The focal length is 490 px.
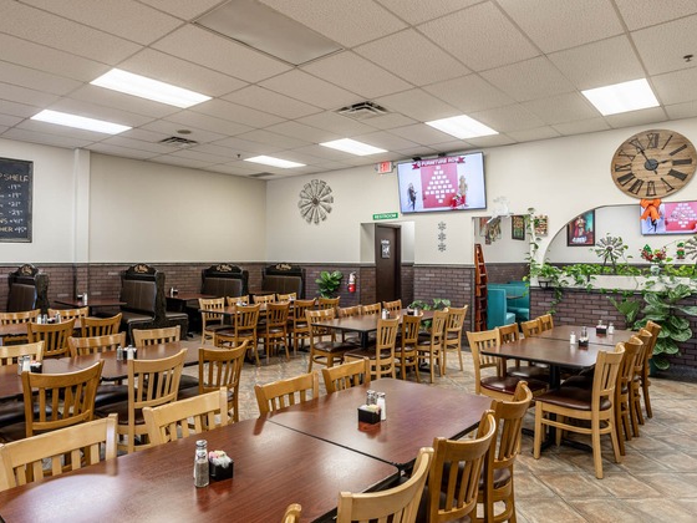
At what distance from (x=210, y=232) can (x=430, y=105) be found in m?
5.81

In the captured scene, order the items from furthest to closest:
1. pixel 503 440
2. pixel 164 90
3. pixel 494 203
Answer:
pixel 494 203 → pixel 164 90 → pixel 503 440

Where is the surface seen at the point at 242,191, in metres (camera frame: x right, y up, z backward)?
(-2.41, 1.58, -10.84)

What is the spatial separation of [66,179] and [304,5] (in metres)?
6.15

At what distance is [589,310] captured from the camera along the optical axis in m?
7.46

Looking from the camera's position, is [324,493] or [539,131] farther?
[539,131]

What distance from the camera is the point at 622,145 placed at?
7181 millimetres

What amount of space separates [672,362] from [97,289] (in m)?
8.74

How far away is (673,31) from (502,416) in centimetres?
370

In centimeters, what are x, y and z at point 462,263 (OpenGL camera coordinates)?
(190, -3, -866)

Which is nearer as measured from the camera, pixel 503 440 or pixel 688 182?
pixel 503 440

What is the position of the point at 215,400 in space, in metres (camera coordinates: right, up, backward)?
(-0.66, -0.69, -2.38)

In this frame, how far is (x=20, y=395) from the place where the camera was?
270cm

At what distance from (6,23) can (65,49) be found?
1.69 feet

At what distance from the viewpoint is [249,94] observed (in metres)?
5.35

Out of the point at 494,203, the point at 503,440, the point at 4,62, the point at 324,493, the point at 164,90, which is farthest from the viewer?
the point at 494,203

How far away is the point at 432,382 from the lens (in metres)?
6.15

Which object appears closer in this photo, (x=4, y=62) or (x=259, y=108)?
(x=4, y=62)

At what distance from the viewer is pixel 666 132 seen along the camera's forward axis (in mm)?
6900

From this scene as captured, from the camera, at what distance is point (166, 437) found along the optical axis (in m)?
2.17

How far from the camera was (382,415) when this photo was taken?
8.11ft

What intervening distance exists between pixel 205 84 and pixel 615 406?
4.72 m

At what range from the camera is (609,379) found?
3868 millimetres
